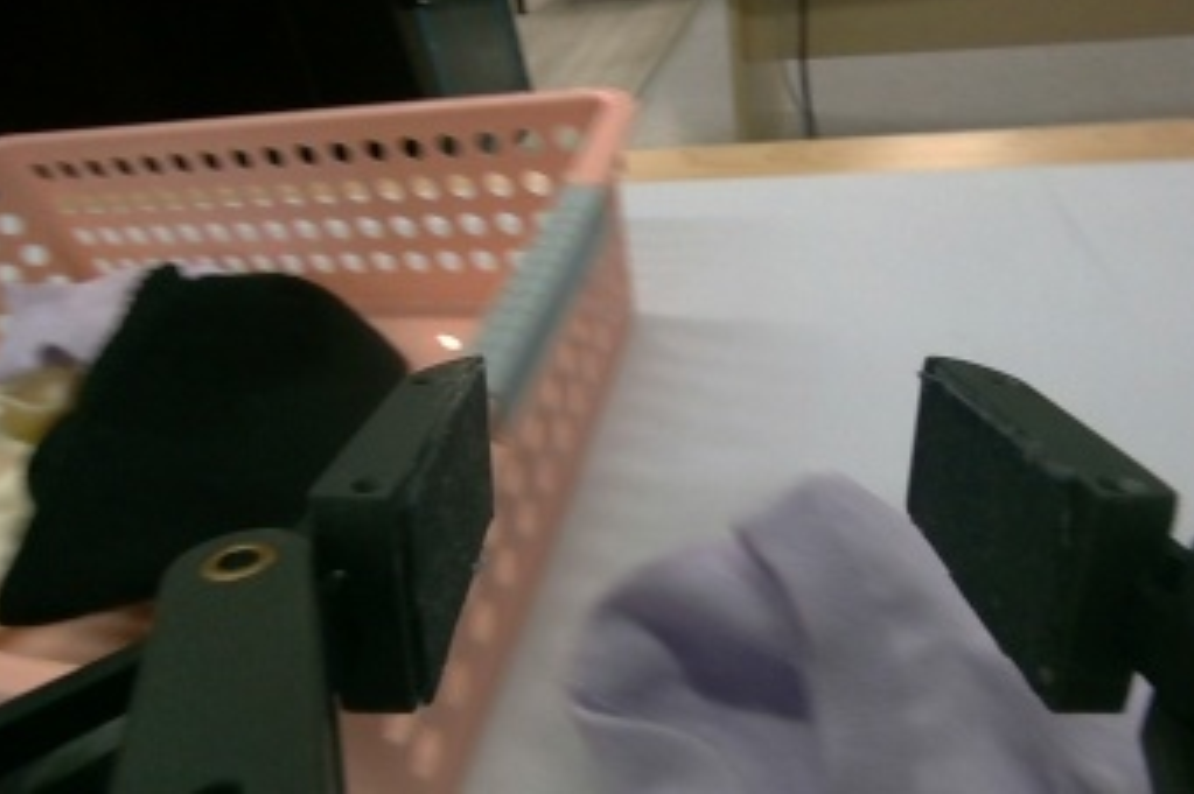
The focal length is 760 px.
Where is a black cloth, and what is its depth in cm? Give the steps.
Position in the image: (243, 372)
Edge pixels: (59, 618), (306, 283)
Size in the image = sqrt((306 - 59)^2 + (618 - 283)^2) = 416 px
Actual size ≈ 11.5 cm
Distance from the camera = focal length * actual size / size in the image = 760 * 11.5 / 416 = 21.0 cm
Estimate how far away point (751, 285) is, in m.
0.29
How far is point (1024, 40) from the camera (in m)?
1.22
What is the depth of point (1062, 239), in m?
0.28
